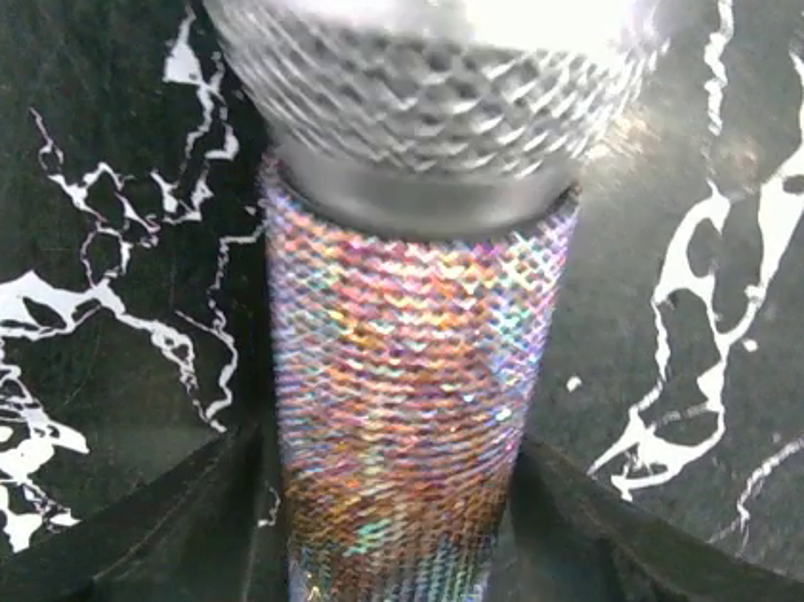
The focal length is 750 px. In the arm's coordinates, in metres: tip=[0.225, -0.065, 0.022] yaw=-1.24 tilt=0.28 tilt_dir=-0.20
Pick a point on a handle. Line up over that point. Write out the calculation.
Handle: pixel (403, 465)
Where the gripper would land: (383, 447)
Offset right in the image ~ -0.001 m
Offset up in the image ~ 0.026 m (as if seen from straight overhead; perspective puts the point's pixel below the landing spot)
Image right, in the arm's axes = (cos(yaw), sin(yaw)) = (cos(-1.24), sin(-1.24)) = (0.325, -0.946)
Image up, in the arm's axes = (-sin(yaw), cos(yaw)) = (0.946, 0.325)
Move = offset right * image right + offset up * image up = -0.001 * (0.325, -0.946) + 0.026 * (0.946, 0.325) = (0.024, 0.009) m
Target = tip + move = (0.225, -0.065) + (0.024, 0.009) = (0.249, -0.056) m
Distance to move = sqrt(0.024**2 + 0.009**2) = 0.026 m
Lined up before moving (within 0.02 m)? 0.026 >= 0.02, so no
